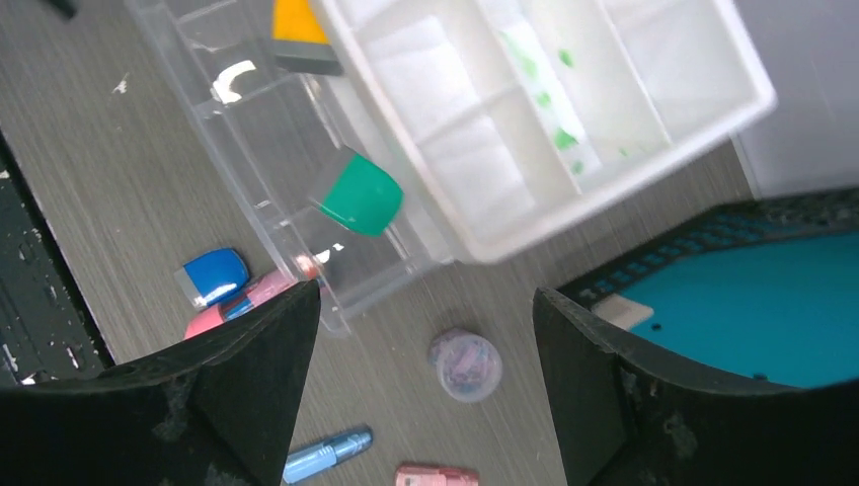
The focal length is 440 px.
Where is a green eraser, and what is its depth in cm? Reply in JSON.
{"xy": [362, 201], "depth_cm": 27.1}
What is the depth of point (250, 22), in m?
0.416
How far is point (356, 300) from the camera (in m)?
0.428
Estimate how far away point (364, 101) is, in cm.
23.0
